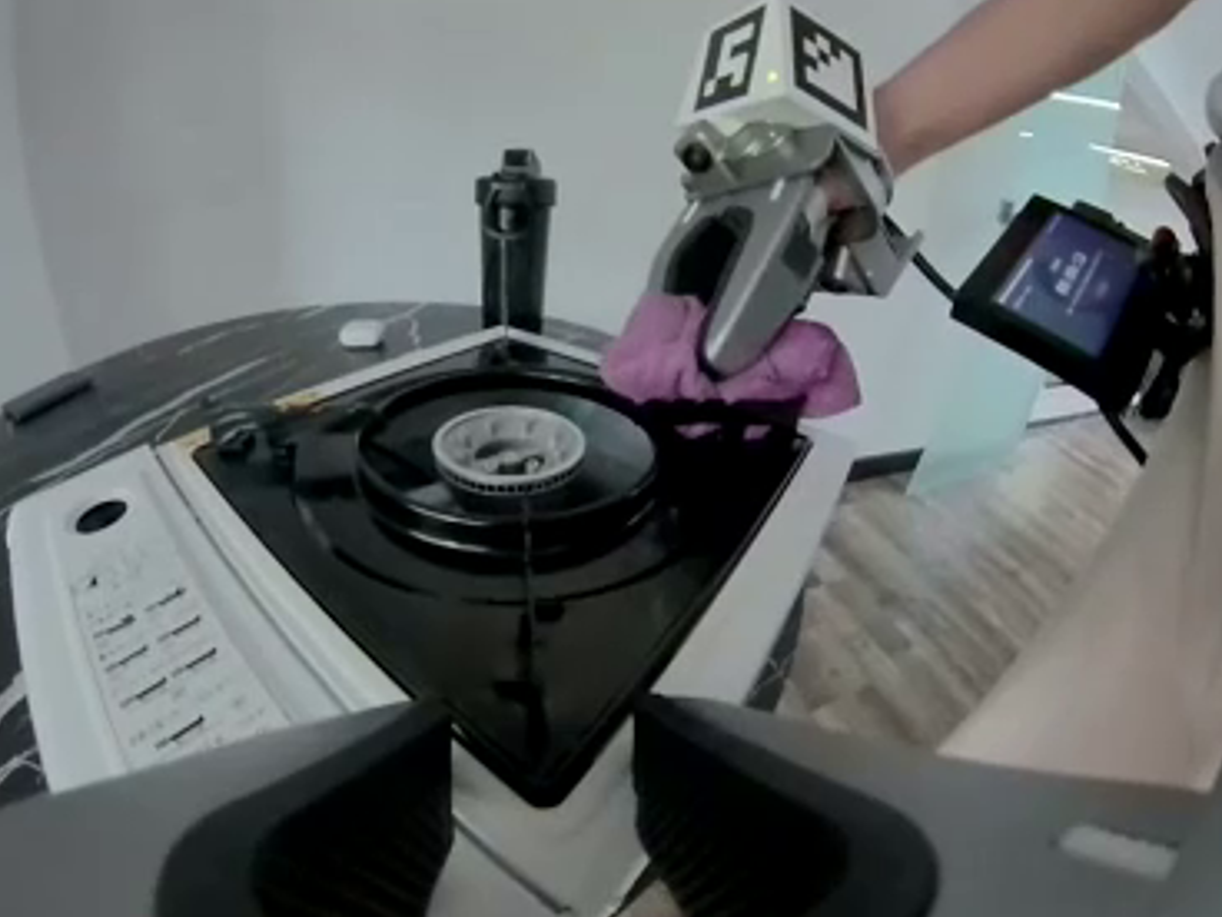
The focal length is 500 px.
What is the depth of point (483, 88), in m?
0.828
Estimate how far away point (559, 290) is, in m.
1.094
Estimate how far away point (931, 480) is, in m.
1.843
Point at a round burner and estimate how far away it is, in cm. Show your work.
Position in the image: (499, 453)
Opposite edges: (433, 451), (582, 451)
Span in the image = 582 − 433 = 149 px
Physical span ≈ 6.6 cm
Distance from the camera = focal length × physical span ÷ span in the image = 500 × 6.6 ÷ 149 = 22.1 cm
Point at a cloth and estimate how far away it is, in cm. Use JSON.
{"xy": [655, 363], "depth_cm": 22.9}
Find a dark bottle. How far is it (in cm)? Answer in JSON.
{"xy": [513, 197], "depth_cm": 48.1}
